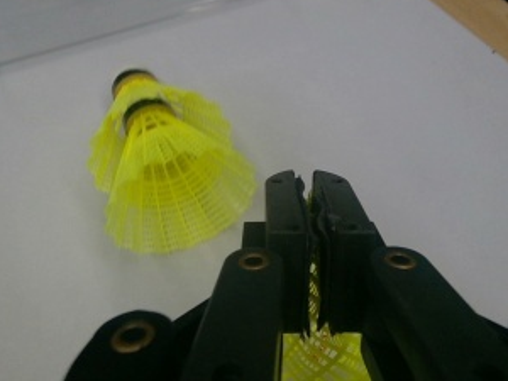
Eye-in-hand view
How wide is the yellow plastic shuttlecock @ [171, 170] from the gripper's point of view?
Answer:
7.5 cm
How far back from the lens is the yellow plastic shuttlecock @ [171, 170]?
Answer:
19.0 cm
